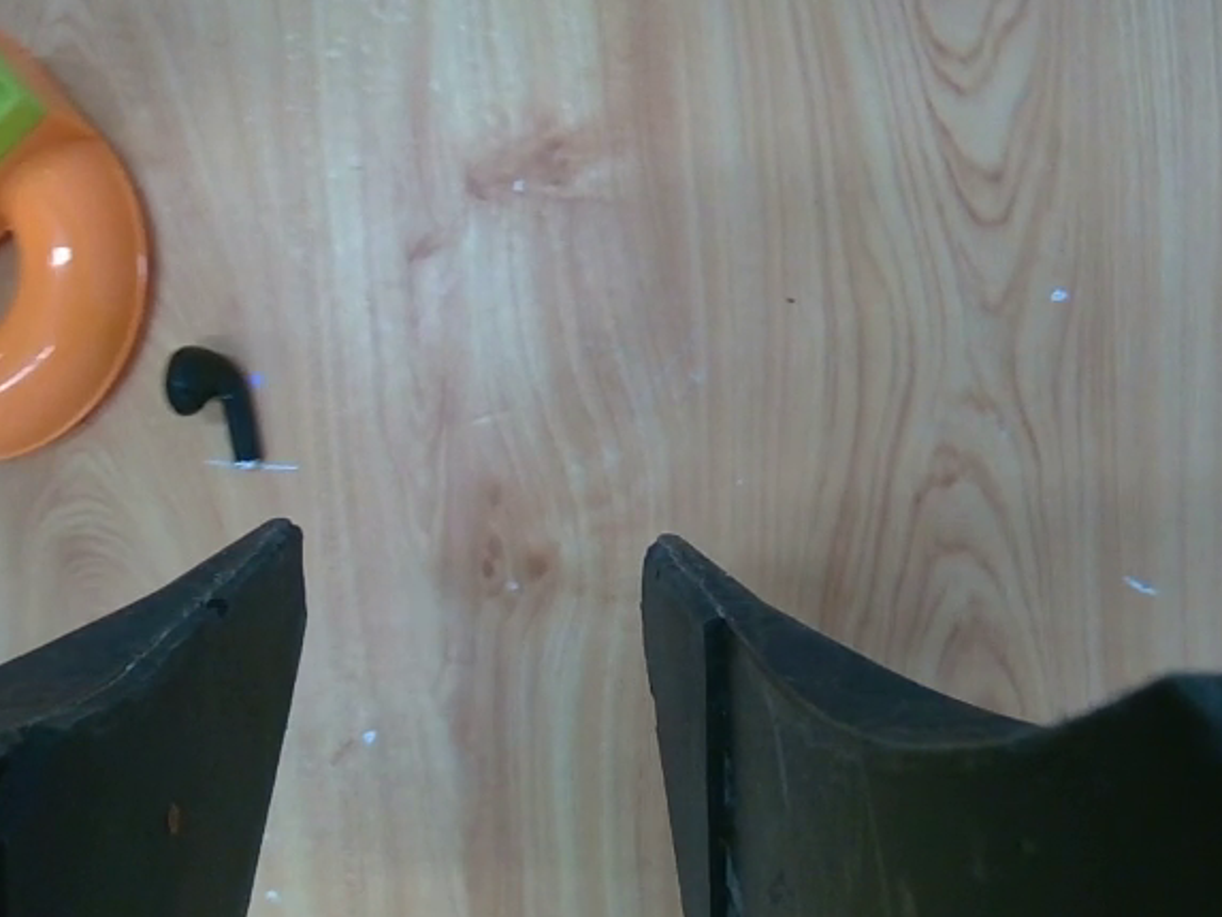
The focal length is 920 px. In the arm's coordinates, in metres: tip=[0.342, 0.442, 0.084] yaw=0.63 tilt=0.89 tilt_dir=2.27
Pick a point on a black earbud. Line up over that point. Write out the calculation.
Black earbud: at (205, 376)
Spot straight below the gripper: (510, 513)
Error right in the picture ≈ -0.072 m
Error up in the picture ≈ 0.032 m
Picture right, in the arm's axes = (cos(yaw), sin(yaw)) = (cos(0.63), sin(0.63)) = (0.808, 0.589)
Picture up, in the arm's axes = (-sin(yaw), cos(yaw)) = (-0.589, 0.808)
Move = error right * picture right + error up * picture up = -0.072 * (0.808, 0.589) + 0.032 * (-0.589, 0.808) = (-0.077, -0.017) m
New position = tip + move = (0.342, 0.442) + (-0.077, -0.017) = (0.265, 0.425) m
Distance to move = sqrt((-0.077)^2 + (-0.017)^2) = 0.079 m
Lined up before the move (within 0.02 m)? 0.079 >= 0.02, so no
